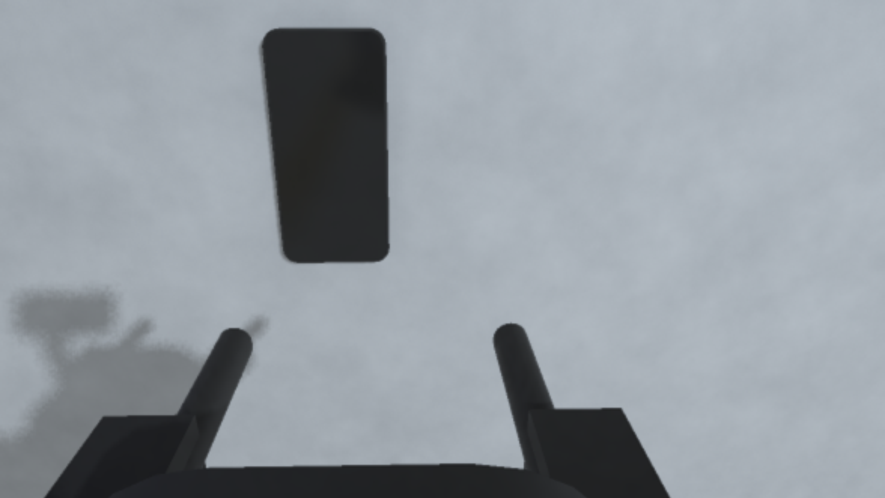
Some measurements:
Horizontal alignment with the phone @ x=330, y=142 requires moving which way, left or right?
left

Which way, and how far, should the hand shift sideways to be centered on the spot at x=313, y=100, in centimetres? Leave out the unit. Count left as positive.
4.8

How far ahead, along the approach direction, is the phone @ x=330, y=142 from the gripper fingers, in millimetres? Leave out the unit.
228

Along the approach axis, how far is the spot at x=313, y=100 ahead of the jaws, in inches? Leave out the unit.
9.0

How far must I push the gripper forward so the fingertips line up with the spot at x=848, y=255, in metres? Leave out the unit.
0.244

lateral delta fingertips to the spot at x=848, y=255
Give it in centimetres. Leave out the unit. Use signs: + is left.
-34.6

